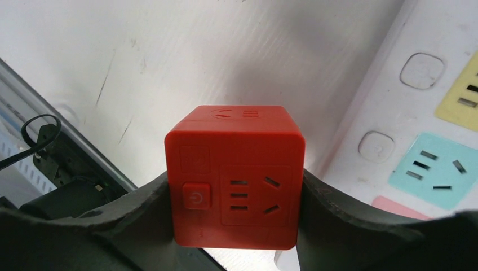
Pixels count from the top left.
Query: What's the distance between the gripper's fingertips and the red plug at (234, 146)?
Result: Roughly 56 mm.
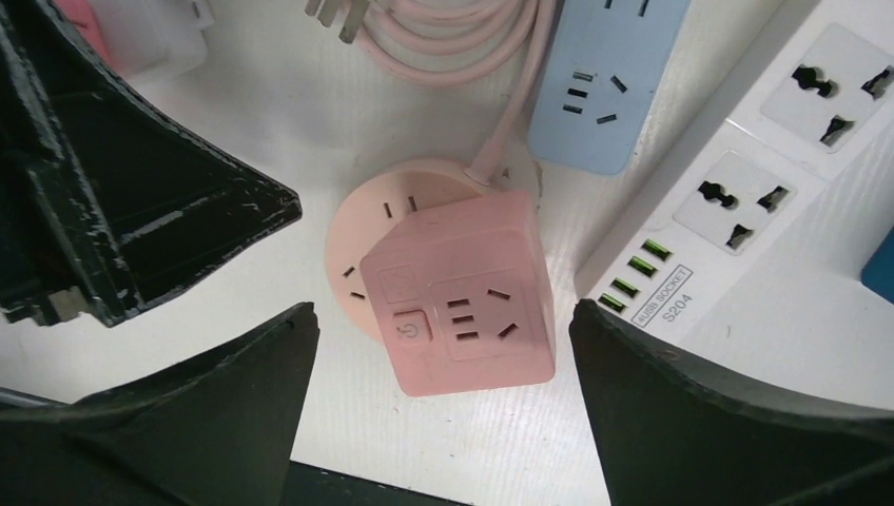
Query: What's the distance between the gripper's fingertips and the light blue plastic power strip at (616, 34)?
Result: Roughly 123 mm.
